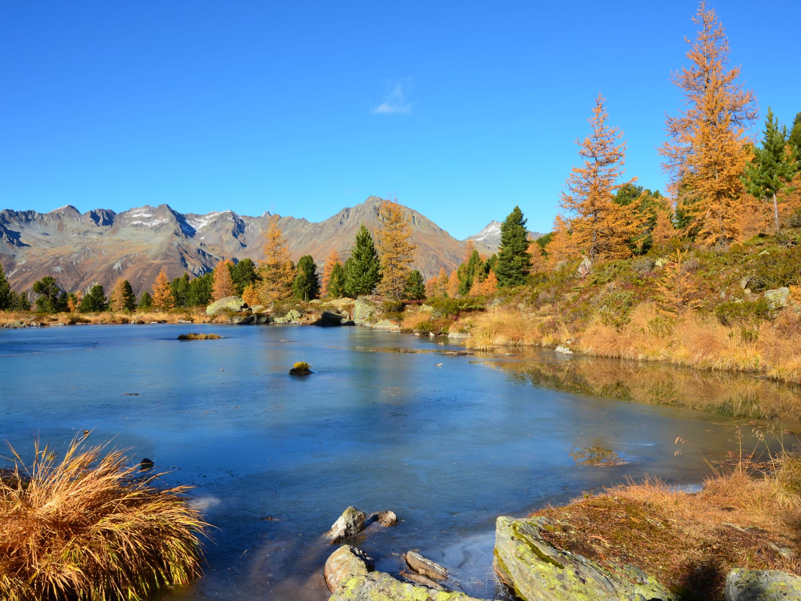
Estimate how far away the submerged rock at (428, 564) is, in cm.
457.4
